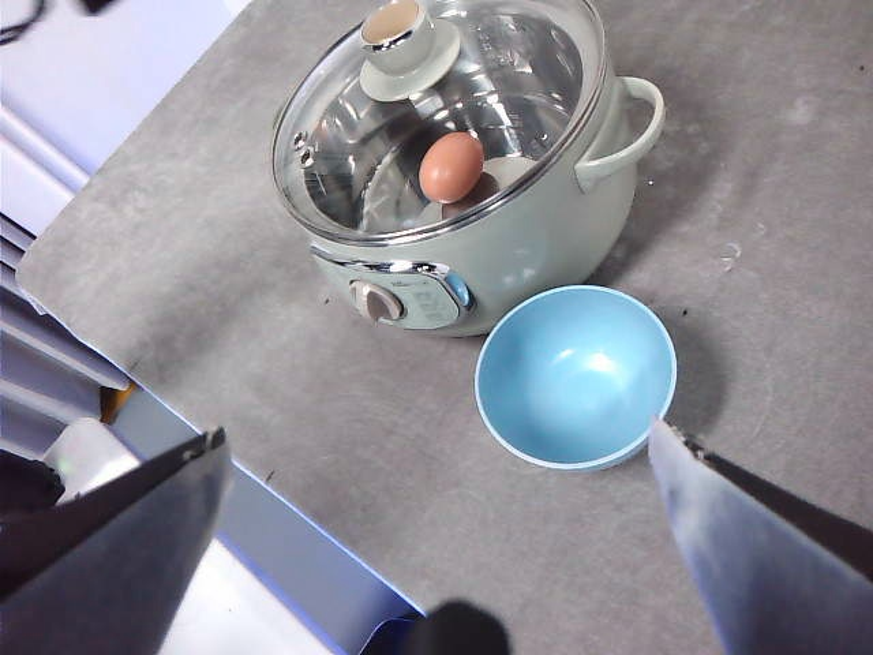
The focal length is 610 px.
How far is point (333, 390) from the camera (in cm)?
49.5
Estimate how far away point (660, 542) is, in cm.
35.4
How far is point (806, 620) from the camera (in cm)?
8.8
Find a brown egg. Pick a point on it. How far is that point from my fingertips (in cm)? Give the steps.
Where the fingertips would meet: at (446, 444), depth ≈ 13.4 cm
Brown egg: at (450, 164), depth ≈ 44.6 cm
Forward = object depth - fingertip depth = 44.6 - 13.4 = 31.2 cm
Right of the fingertips ≈ 0.3 cm
Down from the fingertips ≈ -14.3 cm
Straight-line distance = sqrt(forward^2 + right^2 + down^2) = sqrt(31.2^2 + 0.3^2 + (-14.3)^2) = 34.3 cm
